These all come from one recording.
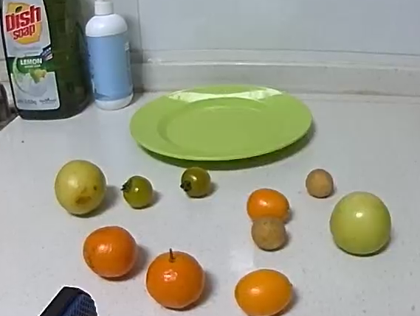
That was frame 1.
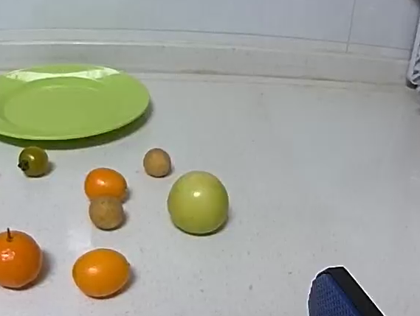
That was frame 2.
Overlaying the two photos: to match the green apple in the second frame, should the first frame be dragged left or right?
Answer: Left
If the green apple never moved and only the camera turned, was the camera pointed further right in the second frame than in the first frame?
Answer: Yes
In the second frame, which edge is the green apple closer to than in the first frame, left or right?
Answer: Left
